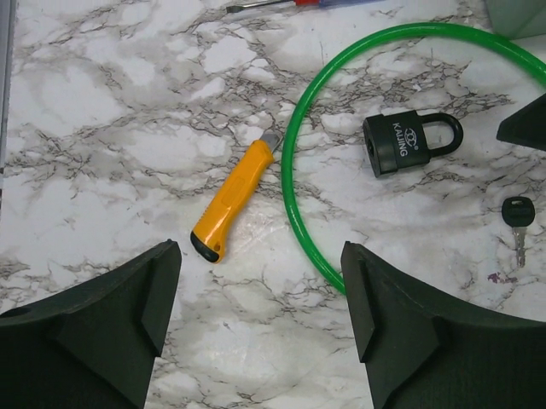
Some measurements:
To help a person at the camera spot the key at (518, 209), should I tell them it's right or left of the black padlock?
Right.
Loading items starting from the right side of the image, is the key at (518, 209) loaded after or before the black padlock?
Before.
